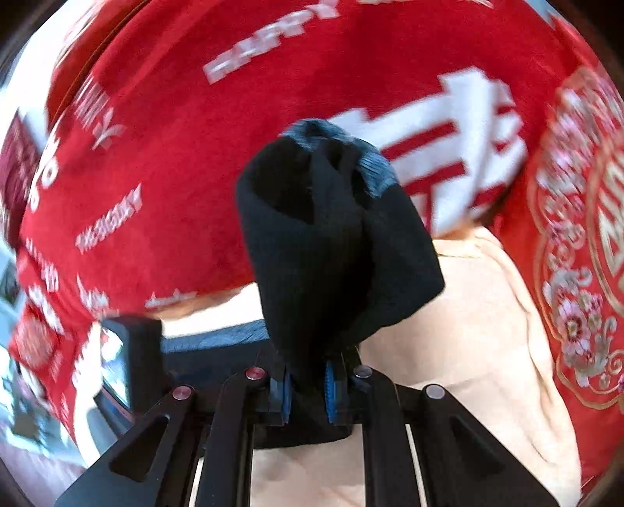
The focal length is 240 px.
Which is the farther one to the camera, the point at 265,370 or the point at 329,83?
the point at 329,83

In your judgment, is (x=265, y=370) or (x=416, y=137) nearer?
(x=265, y=370)

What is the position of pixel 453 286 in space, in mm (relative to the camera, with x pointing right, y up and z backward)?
(189, -26, -267)

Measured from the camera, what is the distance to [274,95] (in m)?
0.207

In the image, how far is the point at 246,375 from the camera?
75mm

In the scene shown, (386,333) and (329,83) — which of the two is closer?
(329,83)

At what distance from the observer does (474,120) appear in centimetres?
19.1

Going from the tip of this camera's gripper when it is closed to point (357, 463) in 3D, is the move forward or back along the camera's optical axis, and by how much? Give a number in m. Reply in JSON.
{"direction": "forward", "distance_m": 0.057}

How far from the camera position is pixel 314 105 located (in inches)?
8.29

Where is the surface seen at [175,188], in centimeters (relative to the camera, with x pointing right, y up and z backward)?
(-17.8, 10.5, -27.7)

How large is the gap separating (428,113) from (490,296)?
233 millimetres

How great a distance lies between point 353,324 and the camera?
0.271 ft

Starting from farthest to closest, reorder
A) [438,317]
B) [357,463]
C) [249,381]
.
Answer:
[438,317], [357,463], [249,381]

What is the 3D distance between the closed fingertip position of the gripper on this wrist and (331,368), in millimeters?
50

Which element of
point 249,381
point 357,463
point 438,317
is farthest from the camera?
point 438,317

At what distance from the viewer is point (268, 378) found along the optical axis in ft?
0.247

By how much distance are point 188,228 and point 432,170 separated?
32.9 cm

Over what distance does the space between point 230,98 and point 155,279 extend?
0.329 metres

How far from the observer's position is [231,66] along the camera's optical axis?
0.186 meters

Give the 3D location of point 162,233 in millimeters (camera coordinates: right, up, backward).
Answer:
(-222, 50, -317)

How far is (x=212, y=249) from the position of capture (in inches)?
12.82

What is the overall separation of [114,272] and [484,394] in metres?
0.643

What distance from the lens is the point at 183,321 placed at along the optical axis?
0.417 meters

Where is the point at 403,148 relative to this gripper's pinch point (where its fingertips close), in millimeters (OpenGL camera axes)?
(105, 166, -97)

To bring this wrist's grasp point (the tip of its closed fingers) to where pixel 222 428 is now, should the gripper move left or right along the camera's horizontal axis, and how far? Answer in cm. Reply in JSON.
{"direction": "left", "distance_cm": 2.4}

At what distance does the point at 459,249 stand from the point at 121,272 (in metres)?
0.600

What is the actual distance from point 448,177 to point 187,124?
323 millimetres
